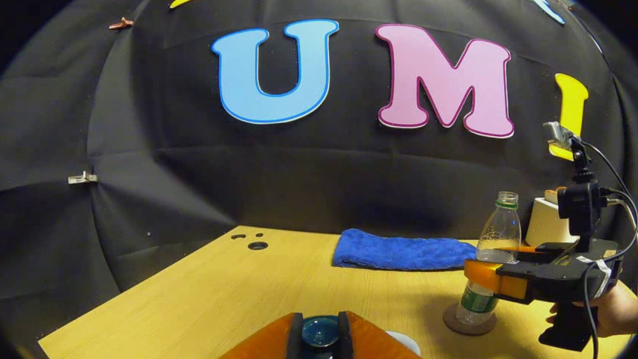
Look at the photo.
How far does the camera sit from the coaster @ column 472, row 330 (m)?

0.230 metres

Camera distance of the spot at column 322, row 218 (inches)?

24.9 inches

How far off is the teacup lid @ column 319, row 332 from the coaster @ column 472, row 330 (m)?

0.306 metres

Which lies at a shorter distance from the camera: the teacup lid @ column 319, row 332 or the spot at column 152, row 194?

The teacup lid @ column 319, row 332

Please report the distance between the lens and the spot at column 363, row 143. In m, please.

0.546 metres

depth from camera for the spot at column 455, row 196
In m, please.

0.540 metres

